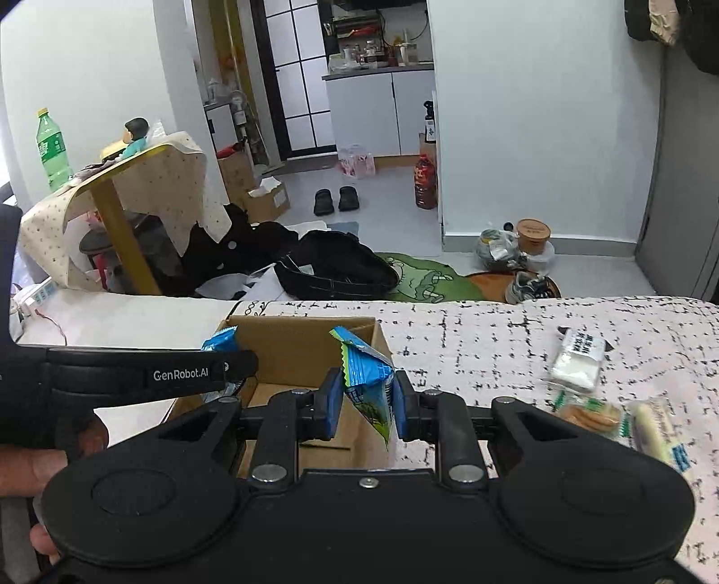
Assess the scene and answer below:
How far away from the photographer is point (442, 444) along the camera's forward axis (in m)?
0.069

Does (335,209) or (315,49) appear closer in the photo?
(335,209)

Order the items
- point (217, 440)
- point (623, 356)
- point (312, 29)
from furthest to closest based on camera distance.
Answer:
point (312, 29) → point (623, 356) → point (217, 440)

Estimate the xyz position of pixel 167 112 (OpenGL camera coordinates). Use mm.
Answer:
(-926, 850, -1168)

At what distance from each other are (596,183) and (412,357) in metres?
1.234

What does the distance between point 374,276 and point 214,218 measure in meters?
0.555

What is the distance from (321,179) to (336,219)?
0.780 meters

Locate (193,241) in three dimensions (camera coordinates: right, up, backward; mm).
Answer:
(-673, 210, -1154)

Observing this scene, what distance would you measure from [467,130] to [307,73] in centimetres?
212.9

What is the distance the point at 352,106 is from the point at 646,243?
2.076m

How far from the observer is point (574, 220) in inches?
47.24

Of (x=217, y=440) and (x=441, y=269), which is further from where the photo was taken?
(x=441, y=269)

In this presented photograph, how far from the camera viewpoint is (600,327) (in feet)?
1.116

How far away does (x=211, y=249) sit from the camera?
4.238 feet

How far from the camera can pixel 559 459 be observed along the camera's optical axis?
5.5cm

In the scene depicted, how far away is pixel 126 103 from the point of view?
1088 millimetres

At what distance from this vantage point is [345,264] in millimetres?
1096

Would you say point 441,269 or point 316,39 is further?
point 316,39

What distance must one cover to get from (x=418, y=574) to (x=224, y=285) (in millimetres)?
1334

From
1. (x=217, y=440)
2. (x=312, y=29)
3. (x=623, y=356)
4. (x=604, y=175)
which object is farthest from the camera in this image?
(x=312, y=29)

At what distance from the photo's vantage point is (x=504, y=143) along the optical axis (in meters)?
1.103

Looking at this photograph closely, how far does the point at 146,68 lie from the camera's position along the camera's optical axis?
1005 mm

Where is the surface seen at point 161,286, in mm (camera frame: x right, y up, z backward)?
(-907, 42, -1269)
